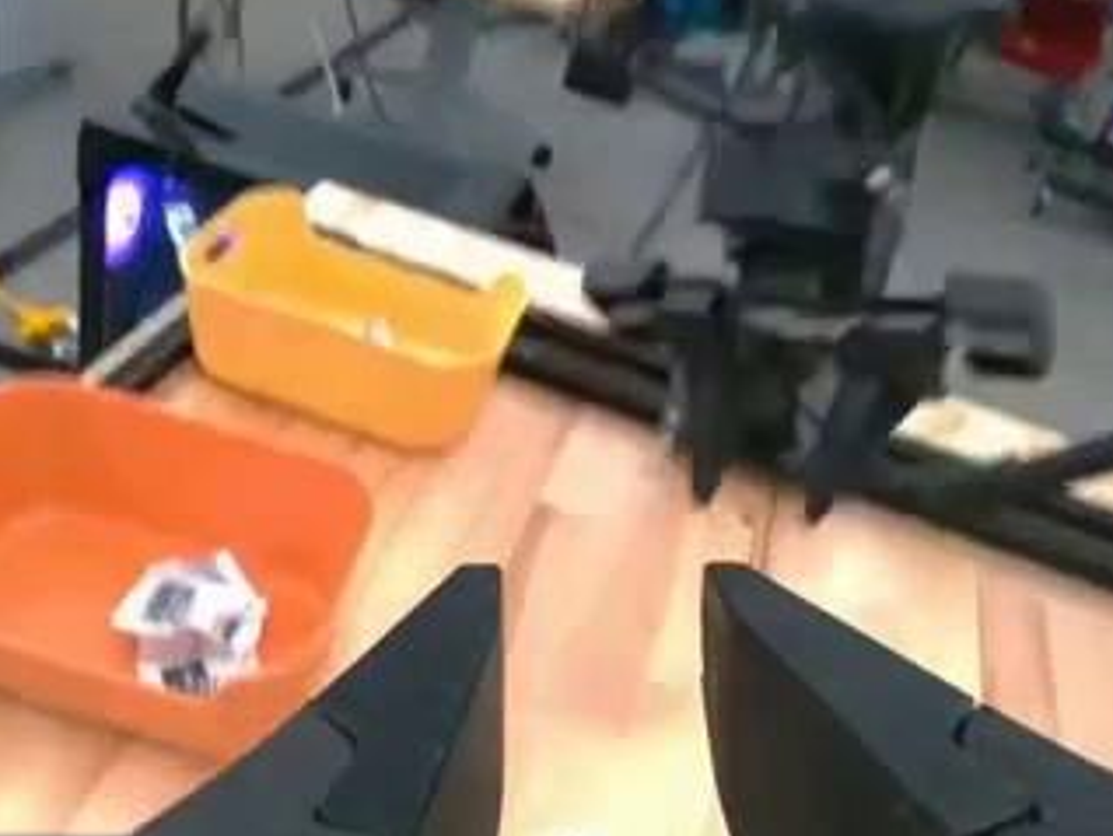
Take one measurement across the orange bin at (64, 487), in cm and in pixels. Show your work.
Actual span ~ 15.4 cm
Opposite edges: (52, 709), (153, 407)
Span in the image = sqrt((153 - 52)**2 + (709 - 407)**2) = 318 px
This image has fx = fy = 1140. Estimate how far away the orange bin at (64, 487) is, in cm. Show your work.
Depth = focal length * actual span / span in the image = 1140 * 15.4 / 318 = 55.2 cm
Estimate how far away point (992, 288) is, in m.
0.409
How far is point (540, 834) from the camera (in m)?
0.508
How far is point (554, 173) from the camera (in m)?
3.150
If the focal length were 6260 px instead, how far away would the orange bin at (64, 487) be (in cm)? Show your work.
Depth = focal length * actual span / span in the image = 6260 * 15.4 / 318 = 303.2 cm
